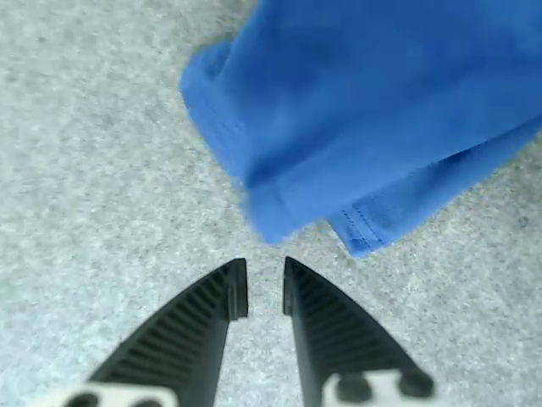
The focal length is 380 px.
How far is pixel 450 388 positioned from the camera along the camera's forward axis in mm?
243

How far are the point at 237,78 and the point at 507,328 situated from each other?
0.686 ft

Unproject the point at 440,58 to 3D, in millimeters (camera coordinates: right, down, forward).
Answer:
(79, -68, 178)

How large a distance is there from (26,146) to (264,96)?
0.18 m

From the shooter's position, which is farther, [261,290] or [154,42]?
[261,290]

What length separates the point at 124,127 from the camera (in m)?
0.24

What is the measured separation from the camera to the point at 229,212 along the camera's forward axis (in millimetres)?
245

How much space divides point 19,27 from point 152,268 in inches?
6.98

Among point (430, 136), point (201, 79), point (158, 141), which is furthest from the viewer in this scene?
point (158, 141)

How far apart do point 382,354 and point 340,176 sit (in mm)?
116

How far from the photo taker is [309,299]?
0.362ft

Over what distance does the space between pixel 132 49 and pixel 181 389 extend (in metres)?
0.21

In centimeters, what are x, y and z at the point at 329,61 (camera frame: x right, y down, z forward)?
(3.0, -7.1, 19.2)

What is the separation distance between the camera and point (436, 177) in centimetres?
19.2

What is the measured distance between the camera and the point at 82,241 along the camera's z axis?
0.910ft

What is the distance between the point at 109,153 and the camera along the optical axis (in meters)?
0.25

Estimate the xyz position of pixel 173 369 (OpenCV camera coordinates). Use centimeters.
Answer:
(-2.1, 3.6, 8.4)

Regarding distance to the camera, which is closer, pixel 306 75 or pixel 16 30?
pixel 306 75

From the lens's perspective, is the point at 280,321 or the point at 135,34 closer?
the point at 135,34

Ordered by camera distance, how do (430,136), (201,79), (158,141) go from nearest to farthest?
(430,136) < (201,79) < (158,141)

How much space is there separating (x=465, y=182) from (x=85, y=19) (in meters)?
0.23

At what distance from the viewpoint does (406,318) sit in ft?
0.78

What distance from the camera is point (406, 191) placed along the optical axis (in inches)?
7.77
